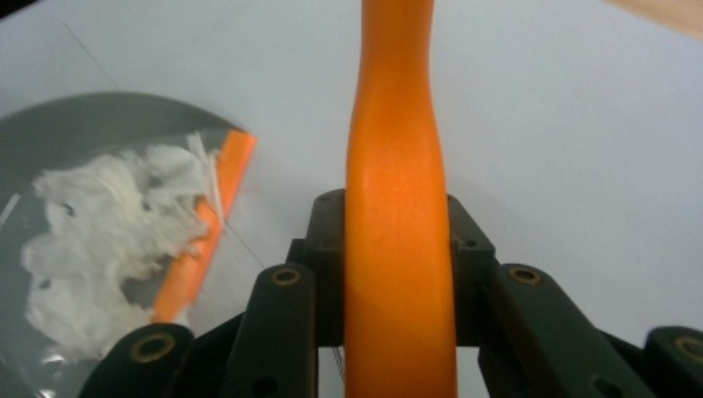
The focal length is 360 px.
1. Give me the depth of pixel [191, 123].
Somewhere near 0.240 m.
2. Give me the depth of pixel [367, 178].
Somewhere near 0.083 m.
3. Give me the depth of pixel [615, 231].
Somewhere near 0.184 m.
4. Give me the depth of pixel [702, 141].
Somewhere near 0.201 m.
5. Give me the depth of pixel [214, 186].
Somewhere near 0.214 m.
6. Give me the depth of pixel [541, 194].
Somewhere near 0.197 m.
